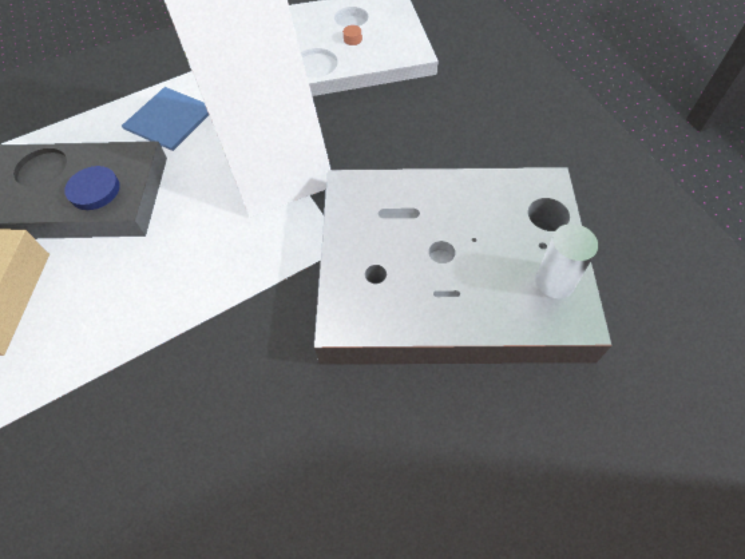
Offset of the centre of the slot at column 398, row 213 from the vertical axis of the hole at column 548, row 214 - 11.9 cm
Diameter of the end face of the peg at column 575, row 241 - 2.9 cm
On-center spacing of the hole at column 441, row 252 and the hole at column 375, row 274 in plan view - 5.4 cm
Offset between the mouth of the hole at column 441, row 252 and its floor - 1.3 cm
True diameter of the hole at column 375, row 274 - 1.7 cm
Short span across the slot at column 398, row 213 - 1.0 cm
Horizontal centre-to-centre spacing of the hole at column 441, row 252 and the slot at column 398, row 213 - 4.9 cm
